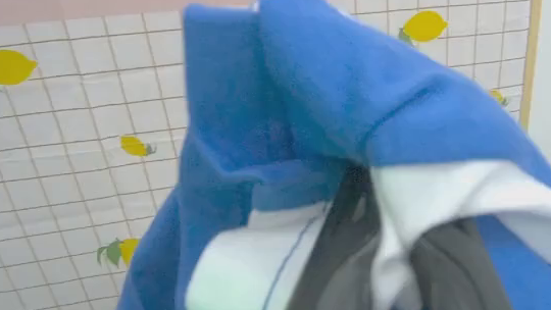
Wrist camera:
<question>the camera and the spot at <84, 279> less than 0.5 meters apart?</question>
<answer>No</answer>
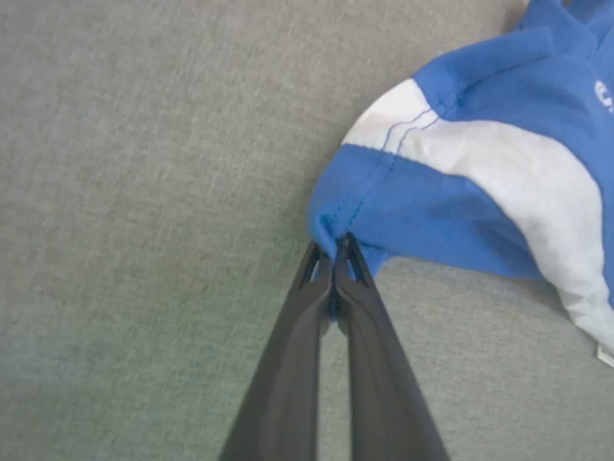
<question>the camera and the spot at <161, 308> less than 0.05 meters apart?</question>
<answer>No</answer>
